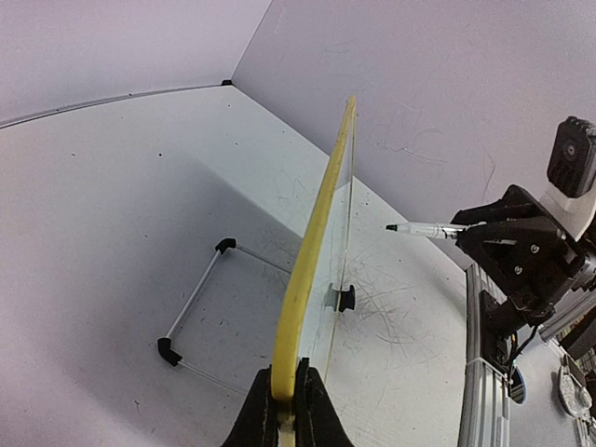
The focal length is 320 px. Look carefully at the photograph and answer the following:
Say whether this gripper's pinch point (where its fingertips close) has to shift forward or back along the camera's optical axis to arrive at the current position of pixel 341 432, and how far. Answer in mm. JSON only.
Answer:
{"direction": "back", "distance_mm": 34}

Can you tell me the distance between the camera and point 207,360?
0.249 m

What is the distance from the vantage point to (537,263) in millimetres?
182

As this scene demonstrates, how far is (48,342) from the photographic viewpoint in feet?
0.607

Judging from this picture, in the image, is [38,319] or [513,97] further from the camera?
[513,97]

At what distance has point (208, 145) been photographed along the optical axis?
0.482 m

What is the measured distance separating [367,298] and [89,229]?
0.347 metres

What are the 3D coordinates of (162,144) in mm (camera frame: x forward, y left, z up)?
(429, 186, 106)

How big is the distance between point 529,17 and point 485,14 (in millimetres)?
94

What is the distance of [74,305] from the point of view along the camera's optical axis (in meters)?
0.218

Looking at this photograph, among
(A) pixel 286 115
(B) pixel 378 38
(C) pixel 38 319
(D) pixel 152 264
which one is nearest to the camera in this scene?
(C) pixel 38 319

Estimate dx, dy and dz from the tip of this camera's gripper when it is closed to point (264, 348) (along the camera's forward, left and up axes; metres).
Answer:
(0.192, 0.025, -0.073)

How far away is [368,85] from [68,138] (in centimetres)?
56.5

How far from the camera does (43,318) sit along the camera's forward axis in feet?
0.636

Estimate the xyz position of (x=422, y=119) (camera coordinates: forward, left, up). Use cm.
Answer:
(59.4, -27.2, 20.2)

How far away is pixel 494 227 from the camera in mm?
181

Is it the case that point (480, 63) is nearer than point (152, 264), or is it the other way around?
point (152, 264)

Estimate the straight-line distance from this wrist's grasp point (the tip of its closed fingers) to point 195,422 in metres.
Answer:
0.172

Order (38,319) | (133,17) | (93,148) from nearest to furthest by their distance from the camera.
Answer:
1. (38,319)
2. (93,148)
3. (133,17)

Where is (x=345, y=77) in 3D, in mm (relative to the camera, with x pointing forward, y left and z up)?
(634, -121, 302)

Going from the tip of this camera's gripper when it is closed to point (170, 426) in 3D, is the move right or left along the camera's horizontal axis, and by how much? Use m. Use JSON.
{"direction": "left", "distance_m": 0.091}

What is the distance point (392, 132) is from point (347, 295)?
1.364ft

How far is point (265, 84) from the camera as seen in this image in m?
0.724

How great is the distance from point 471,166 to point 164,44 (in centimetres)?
65.1

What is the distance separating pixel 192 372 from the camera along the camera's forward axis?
0.235 meters

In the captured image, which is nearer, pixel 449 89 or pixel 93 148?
pixel 93 148

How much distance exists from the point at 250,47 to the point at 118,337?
2.335ft
